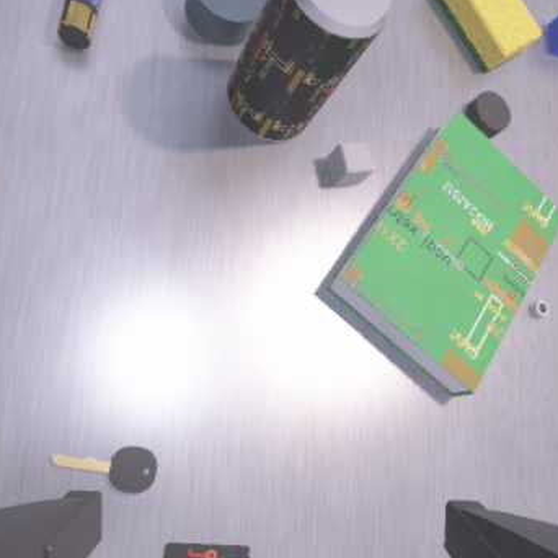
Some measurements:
(1) Which of the block at (349, 163) and the can at (307, 35) is the camera farther from?
Solution: The block sits farther back.
(2) What's the distance to the book at (451, 256) from the camera position? No need to be exact.
Solution: Roughly 435 millimeters from the viewpoint.
(3) I want to know how far the book at (451, 256) is from the key at (119, 467). No need to be exact.
Solution: approx 279 millimeters
(4) Tell me if the spot at pixel (367, 248) is beyond 600 millimeters from the camera.
Solution: No
(5) Would you say the spot at pixel (346, 438) is behind the key at (119, 467), depth-wise, from the camera's view?
Solution: Yes
